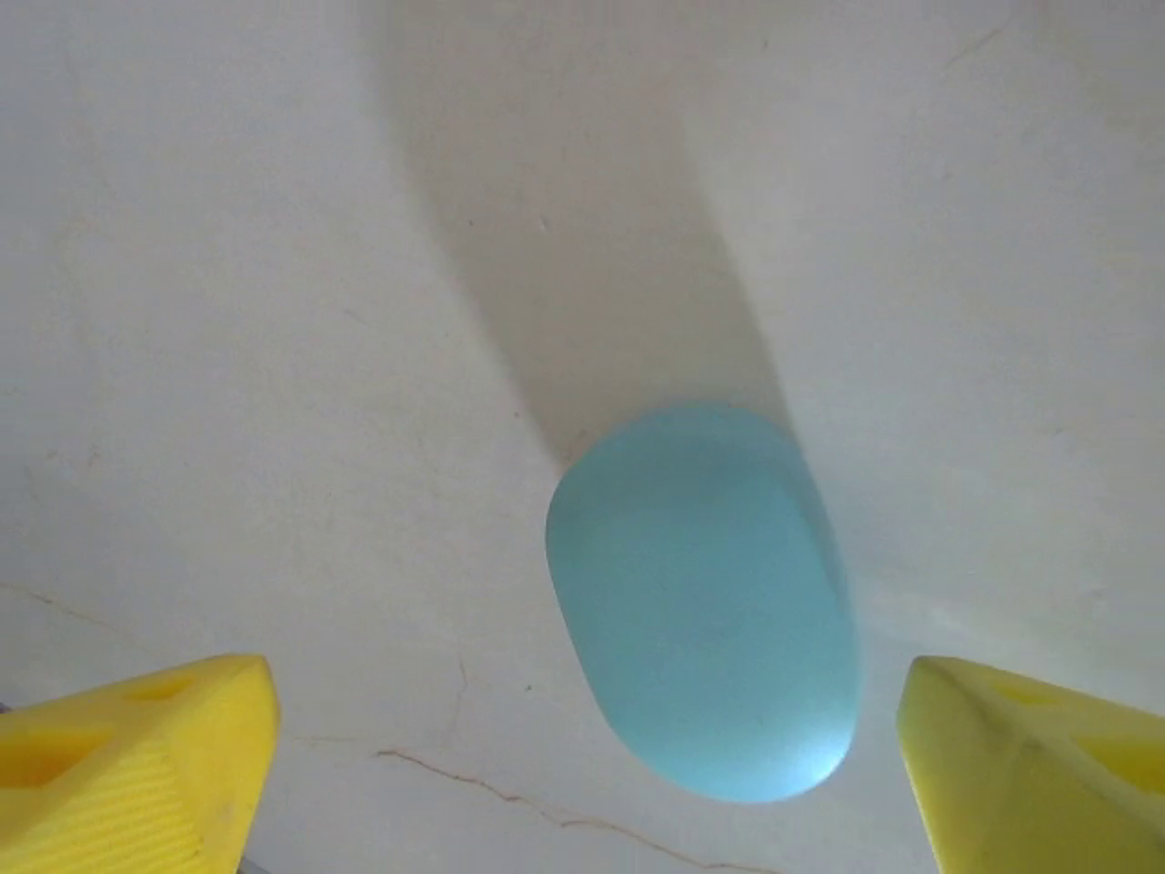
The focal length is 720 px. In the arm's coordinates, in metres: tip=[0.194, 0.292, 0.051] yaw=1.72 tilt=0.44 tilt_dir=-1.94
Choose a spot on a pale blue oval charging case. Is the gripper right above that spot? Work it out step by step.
Pale blue oval charging case: pixel (694, 556)
Spot straight below the gripper: (619, 648)
Gap right in the image ≈ 0.011 m
Gap up in the image ≈ 0.017 m
Image right, in the arm's axes = (cos(yaw), sin(yaw)) = (cos(1.72), sin(1.72)) = (-0.149, 0.989)
Image up, in the arm's axes = (-sin(yaw), cos(yaw)) = (-0.989, -0.149)
Move = gap right * image right + gap up * image up = 0.011 * (-0.149, 0.989) + 0.017 * (-0.989, -0.149) = (-0.018, 0.008) m
New position = tip + move = (0.194, 0.292) + (-0.018, 0.008) = (0.176, 0.300) m
Distance to move = sqrt((-0.018)^2 + 0.008^2) = 0.01970 m
Lined up (within 0.02 m)? 0.01970 < 0.02, so yes
